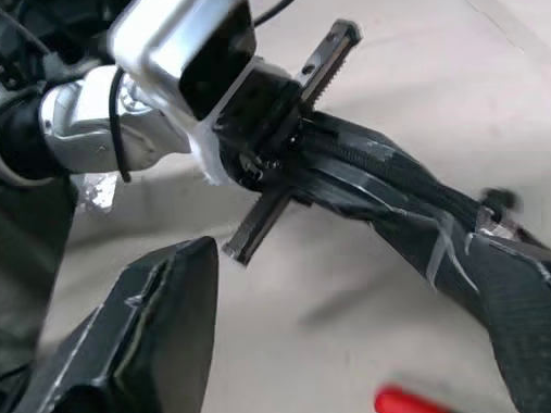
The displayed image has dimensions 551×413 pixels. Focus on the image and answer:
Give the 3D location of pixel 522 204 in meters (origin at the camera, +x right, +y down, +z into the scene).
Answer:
(0.148, -0.001, 0.249)

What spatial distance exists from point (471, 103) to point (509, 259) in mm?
274

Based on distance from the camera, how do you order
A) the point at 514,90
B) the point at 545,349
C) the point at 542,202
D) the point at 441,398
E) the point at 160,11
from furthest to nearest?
the point at 514,90 → the point at 542,202 → the point at 441,398 → the point at 160,11 → the point at 545,349

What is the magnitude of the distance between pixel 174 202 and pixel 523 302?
294 millimetres

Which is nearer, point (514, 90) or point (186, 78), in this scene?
point (186, 78)

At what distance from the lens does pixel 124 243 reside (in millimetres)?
328

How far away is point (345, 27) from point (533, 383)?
167mm

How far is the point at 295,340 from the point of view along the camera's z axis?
0.771ft

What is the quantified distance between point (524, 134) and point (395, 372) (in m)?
0.187

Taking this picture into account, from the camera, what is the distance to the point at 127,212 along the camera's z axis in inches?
13.79

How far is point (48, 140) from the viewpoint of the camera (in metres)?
0.289

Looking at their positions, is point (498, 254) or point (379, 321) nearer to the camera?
point (498, 254)

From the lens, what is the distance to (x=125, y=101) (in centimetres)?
26.6

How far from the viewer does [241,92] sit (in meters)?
0.180

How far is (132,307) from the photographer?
66mm

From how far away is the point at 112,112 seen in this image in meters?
0.265

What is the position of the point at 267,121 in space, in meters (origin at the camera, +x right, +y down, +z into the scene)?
(-0.003, -0.035, 0.177)

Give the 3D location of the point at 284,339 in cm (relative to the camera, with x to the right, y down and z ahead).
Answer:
(0.5, 7.4, 23.7)

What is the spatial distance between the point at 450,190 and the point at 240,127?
0.086 meters

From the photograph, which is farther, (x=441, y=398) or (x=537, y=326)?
(x=441, y=398)

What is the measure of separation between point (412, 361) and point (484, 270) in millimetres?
141

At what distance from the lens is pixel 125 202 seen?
35.8cm

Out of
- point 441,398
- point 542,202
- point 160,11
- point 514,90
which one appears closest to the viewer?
point 160,11
